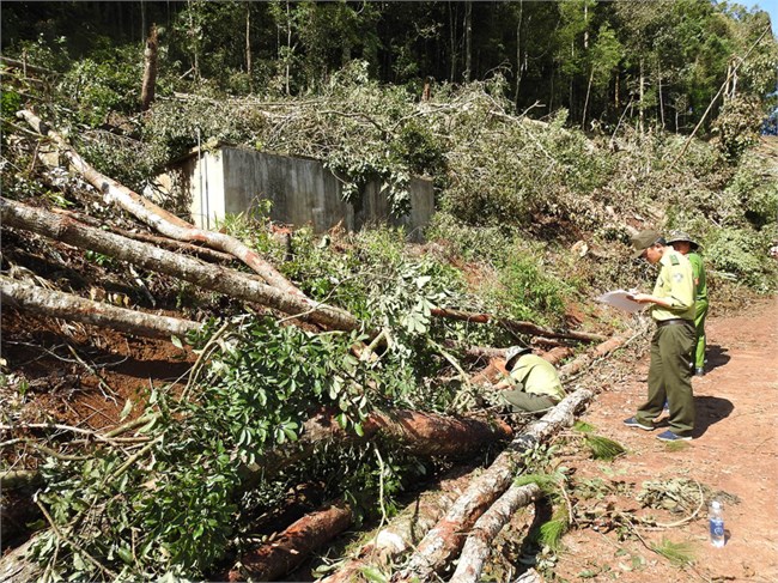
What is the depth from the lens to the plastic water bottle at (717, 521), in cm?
304.1
